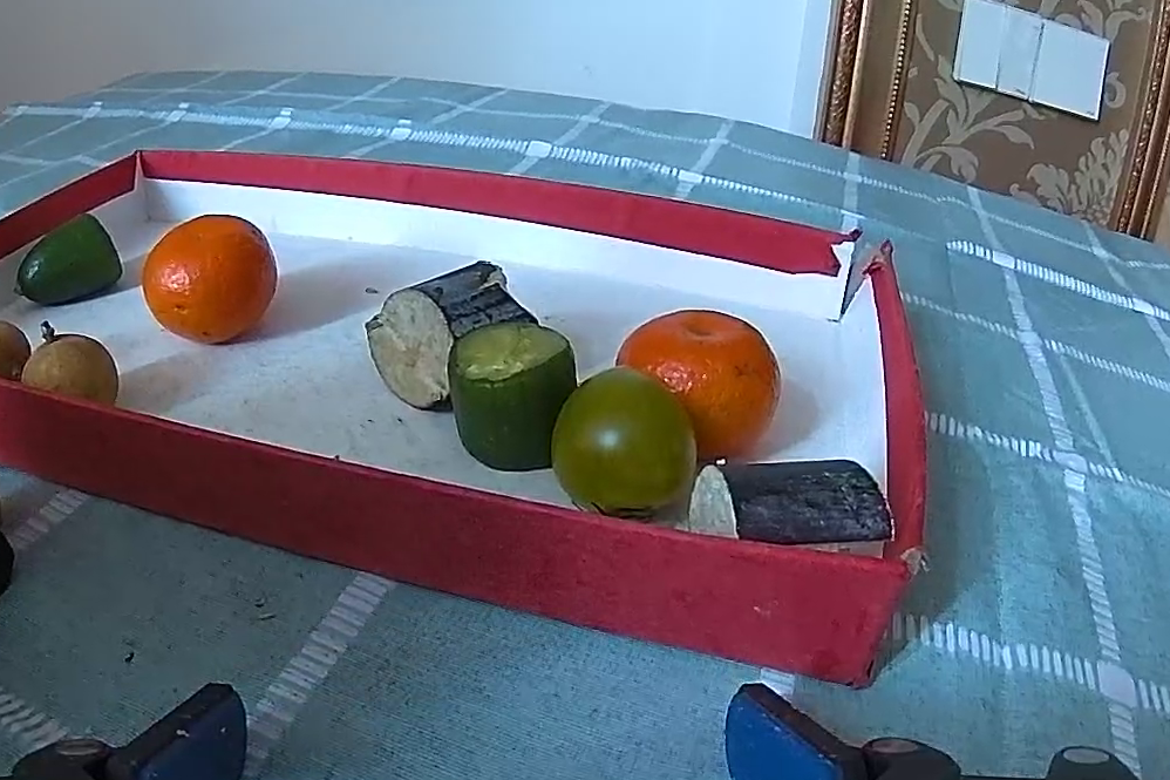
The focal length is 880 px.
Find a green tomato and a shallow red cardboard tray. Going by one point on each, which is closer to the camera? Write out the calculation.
Green tomato: at (623, 429), depth ≈ 19.7 cm
Shallow red cardboard tray: at (791, 609), depth ≈ 16.1 cm
Compare the depths: 16.1 < 19.7
Closer: shallow red cardboard tray
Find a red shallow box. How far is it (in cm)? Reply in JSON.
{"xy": [317, 472], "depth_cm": 17.4}
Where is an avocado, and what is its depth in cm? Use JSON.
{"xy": [69, 265], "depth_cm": 28.6}
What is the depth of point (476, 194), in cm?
32.4
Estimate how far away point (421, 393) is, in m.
0.24
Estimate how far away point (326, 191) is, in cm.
33.9
